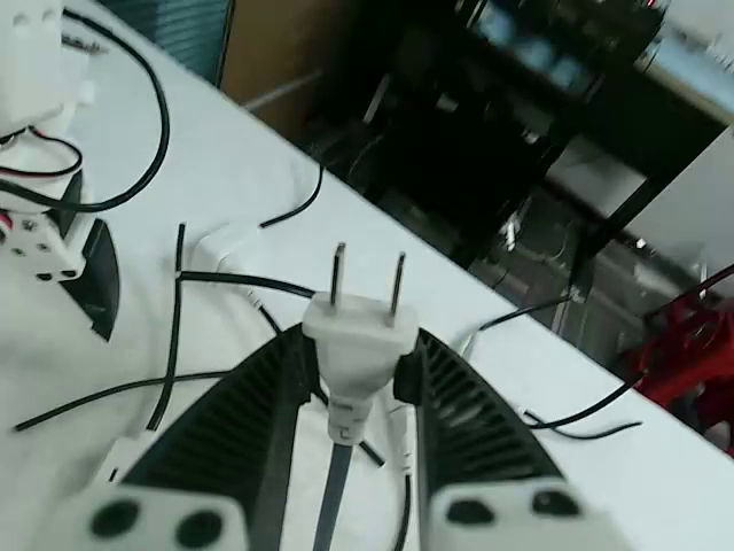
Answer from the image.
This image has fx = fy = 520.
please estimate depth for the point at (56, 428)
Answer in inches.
I'd estimate 10.4 inches.
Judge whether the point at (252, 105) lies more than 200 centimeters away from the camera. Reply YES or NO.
NO.
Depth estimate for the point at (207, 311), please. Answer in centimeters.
33.9 centimeters, roughly.
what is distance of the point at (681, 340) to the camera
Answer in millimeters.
It's roughly 1575 millimeters from the lens.
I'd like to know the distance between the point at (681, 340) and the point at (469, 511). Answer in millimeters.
About 1761 millimeters, straight-line.
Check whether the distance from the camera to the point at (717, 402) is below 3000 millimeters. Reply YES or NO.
YES.
